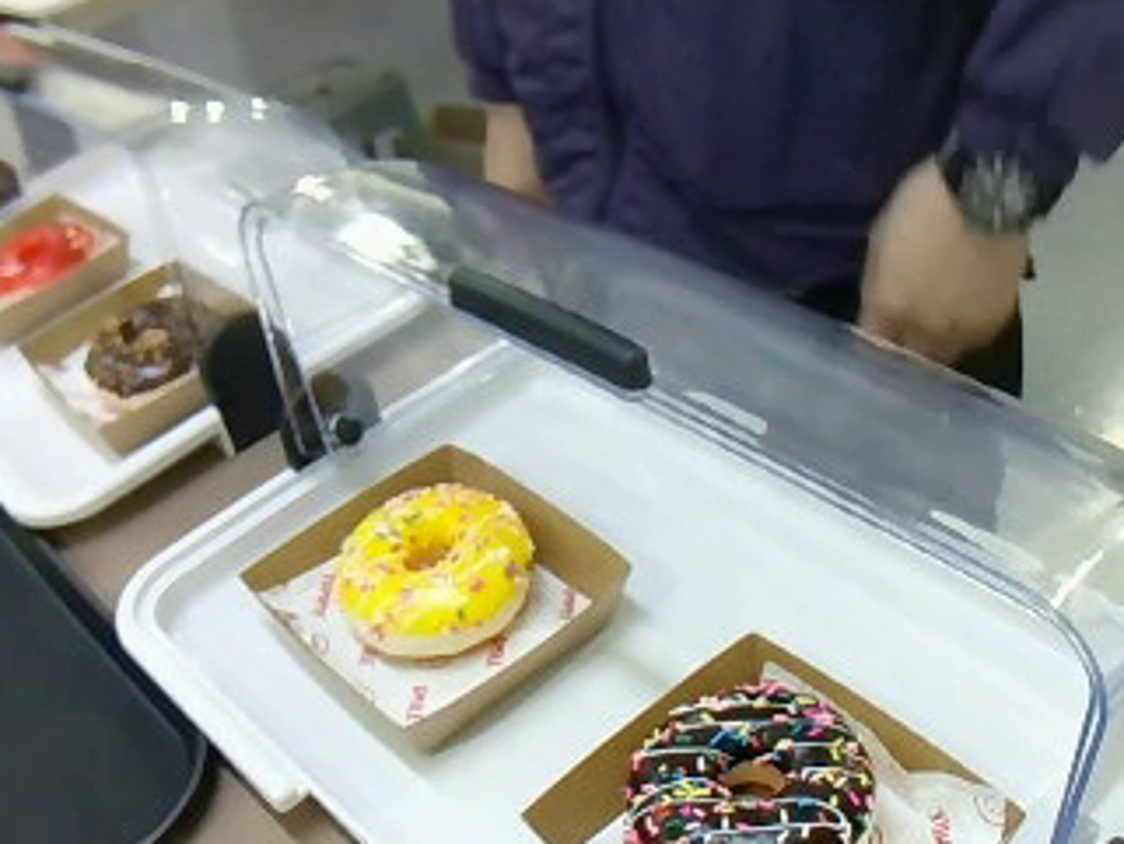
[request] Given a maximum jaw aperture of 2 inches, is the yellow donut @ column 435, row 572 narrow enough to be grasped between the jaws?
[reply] no
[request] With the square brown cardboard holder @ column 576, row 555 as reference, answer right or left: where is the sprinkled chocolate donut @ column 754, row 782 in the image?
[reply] right
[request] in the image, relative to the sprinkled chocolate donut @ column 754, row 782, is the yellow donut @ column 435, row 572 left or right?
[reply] left
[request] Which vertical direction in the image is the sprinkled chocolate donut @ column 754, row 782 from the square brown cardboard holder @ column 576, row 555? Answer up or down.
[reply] down
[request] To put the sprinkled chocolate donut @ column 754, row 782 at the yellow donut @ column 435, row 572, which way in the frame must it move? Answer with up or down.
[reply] up
